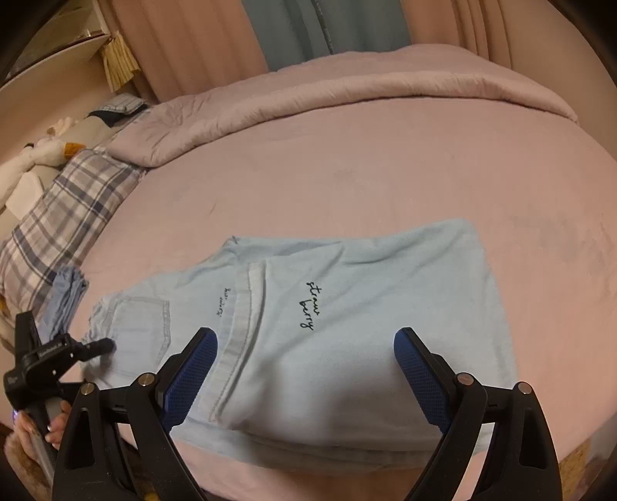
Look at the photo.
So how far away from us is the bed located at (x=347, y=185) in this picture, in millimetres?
282mm
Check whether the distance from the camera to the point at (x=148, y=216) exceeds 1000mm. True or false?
False
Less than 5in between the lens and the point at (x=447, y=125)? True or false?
False
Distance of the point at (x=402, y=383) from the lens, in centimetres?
13.3cm
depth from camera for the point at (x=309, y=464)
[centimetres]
11.7cm
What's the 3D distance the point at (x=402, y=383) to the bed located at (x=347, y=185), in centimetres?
23.1cm
